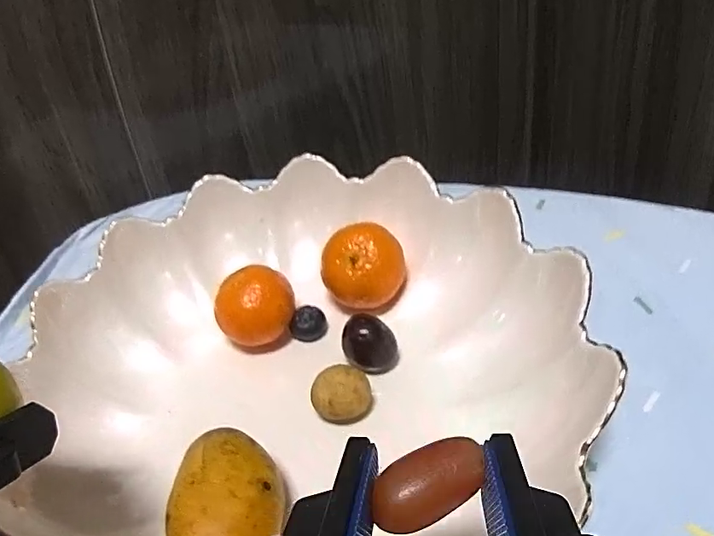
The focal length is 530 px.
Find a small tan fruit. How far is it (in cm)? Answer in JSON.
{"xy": [343, 393], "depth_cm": 23.3}
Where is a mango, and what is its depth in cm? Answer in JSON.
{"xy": [221, 498], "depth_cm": 18.0}
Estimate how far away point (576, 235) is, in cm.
34.9
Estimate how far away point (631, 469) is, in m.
0.223
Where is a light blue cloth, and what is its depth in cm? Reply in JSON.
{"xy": [692, 409], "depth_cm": 24.2}
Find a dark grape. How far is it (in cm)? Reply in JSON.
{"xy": [370, 341], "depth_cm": 25.4}
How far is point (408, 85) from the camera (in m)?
0.514
